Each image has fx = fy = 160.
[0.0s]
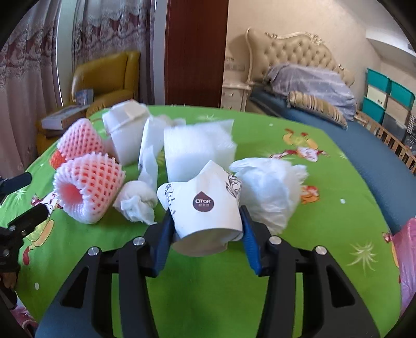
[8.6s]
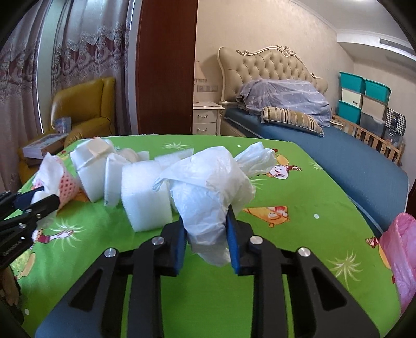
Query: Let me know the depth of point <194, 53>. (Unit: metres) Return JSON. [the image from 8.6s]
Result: {"estimate_m": 0.595}
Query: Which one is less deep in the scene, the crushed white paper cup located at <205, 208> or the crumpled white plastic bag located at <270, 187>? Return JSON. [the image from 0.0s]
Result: {"estimate": "crushed white paper cup"}
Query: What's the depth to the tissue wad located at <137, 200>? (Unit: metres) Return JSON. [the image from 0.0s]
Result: {"estimate_m": 0.146}
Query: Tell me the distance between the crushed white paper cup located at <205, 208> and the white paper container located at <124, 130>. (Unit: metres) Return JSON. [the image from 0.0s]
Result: {"estimate_m": 0.180}
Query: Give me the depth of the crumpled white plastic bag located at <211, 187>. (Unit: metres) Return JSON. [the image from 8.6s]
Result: {"estimate_m": 0.096}
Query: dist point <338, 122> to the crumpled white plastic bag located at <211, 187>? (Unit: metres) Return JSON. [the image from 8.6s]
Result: {"estimate_m": 3.556}
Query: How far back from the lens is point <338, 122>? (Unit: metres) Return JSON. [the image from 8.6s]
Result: {"estimate_m": 2.309}
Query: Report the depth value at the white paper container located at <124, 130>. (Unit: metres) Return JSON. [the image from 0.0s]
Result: {"estimate_m": 0.205}
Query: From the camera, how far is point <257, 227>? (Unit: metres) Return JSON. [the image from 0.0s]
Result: {"estimate_m": 0.089}
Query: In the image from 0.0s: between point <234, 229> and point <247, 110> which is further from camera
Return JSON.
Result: {"estimate": "point <247, 110>"}
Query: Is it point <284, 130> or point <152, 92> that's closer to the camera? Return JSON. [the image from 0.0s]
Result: {"estimate": "point <284, 130>"}
